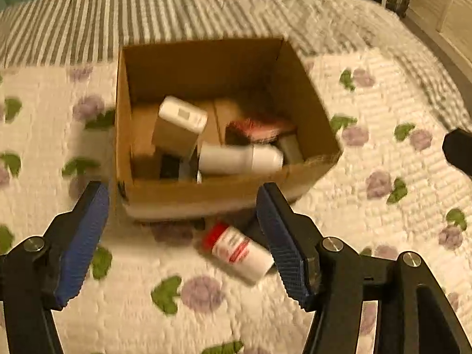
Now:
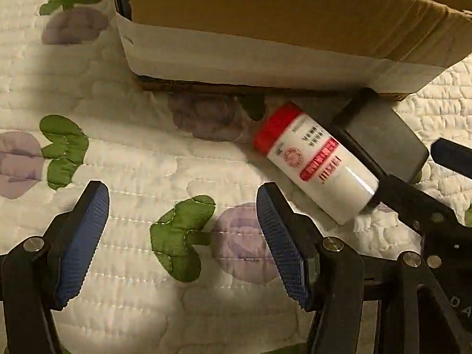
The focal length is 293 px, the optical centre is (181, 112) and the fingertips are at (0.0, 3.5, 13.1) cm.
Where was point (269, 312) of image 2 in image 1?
[216, 326]
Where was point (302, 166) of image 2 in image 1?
[229, 256]
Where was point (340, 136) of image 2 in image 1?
[251, 235]
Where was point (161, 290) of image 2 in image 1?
[160, 321]
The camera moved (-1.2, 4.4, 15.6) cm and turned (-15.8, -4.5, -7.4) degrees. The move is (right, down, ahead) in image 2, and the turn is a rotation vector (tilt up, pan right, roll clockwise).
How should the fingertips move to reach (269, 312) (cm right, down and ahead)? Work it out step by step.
Same point in image 1: (216, 326)
Lens distortion: too large to triangulate
Depth ≈ 11.2 cm
Right of the camera ≈ 4.3 cm
Down from the camera ≈ 9.6 cm
From the fingertips = (right, down, depth) − fingertips = (4.3, 9.6, 11.2) − (0.0, 3.5, 13.1) = (4.3, 6.1, -1.9) cm
Between the fingers? no
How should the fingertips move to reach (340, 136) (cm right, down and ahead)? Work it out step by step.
Same point in image 1: (251, 235)
Lens distortion: too large to triangulate
Depth ≈ 15.1 cm
Right of the camera ≈ 9.2 cm
Down from the camera ≈ 1.4 cm
From the fingertips = (right, down, depth) − fingertips = (9.2, 1.4, 15.1) − (0.0, 3.5, 13.1) = (9.2, -2.1, 2.0) cm
Between the fingers? no
